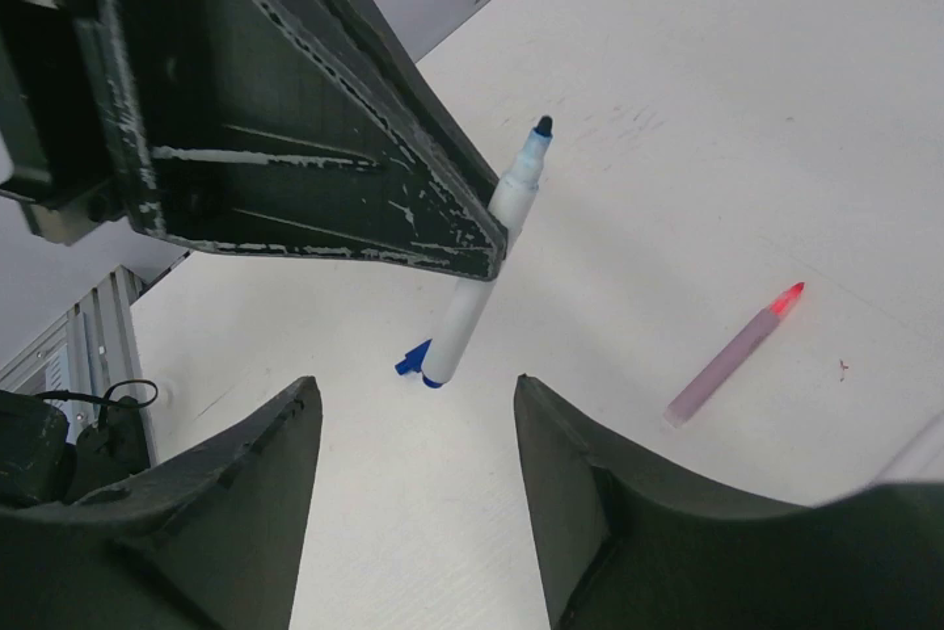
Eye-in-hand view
If the gripper and the white pen at pixel (939, 432) were listed in the camera's left-to-right order, would the white pen at pixel (939, 432) come first? Answer in JSON.
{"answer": "no"}
Scanning upward from the bottom edge of the image, which of the magenta-capped pen at pixel (761, 327) or the white pen at pixel (939, 432) do you hit last? Answer in JSON.
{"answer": "the magenta-capped pen"}
Scrolling through this picture from its upper end, which of the white pen at pixel (939, 432) or the magenta-capped pen at pixel (761, 327) do you come across first? Answer in JSON.
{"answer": "the magenta-capped pen"}
Which direction, left or right, would a camera pan that heads away from the magenta-capped pen at pixel (761, 327)? Answer in JSON.
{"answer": "left"}
To lose sight of the magenta-capped pen at pixel (761, 327) as quickly as possible by panning, which way should the camera go, right or left? Answer in JSON.
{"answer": "left"}
